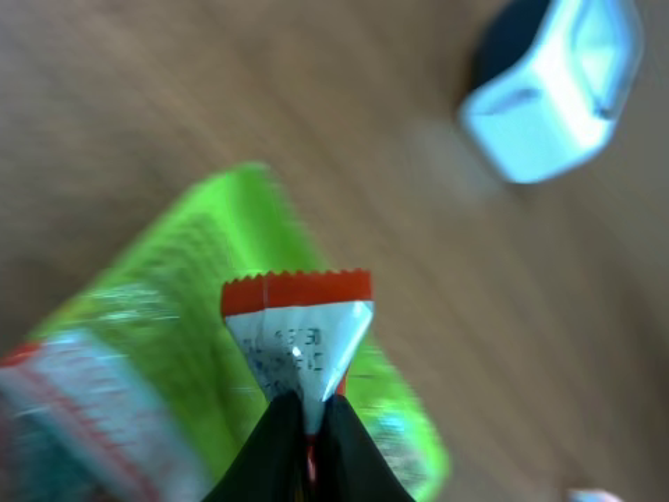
From the viewpoint of this photo, the spot at column 580, row 417 is 13 inches away.
From the viewpoint of this photo, the spot at column 434, row 237 is 9 inches away.
From the viewpoint of this photo, the spot at column 3, row 260 is 4 inches away.
From the viewpoint of this photo, the spot at column 294, row 38 is 8 inches away.
